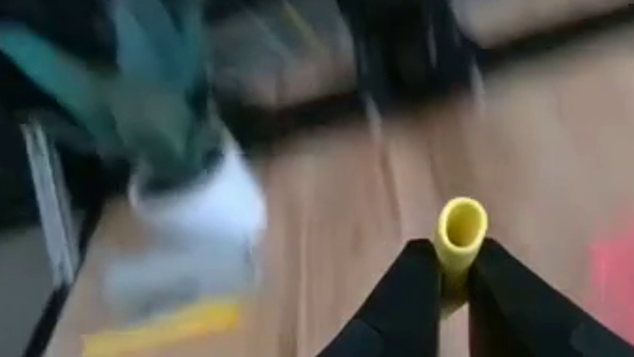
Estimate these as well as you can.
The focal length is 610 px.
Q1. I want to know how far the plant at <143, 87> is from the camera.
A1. roughly 42.9 centimeters

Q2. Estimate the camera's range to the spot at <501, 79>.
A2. roughly 58.3 centimeters

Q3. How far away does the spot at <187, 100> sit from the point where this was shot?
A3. roughly 46.4 centimeters

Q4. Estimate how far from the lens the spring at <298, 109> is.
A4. not found

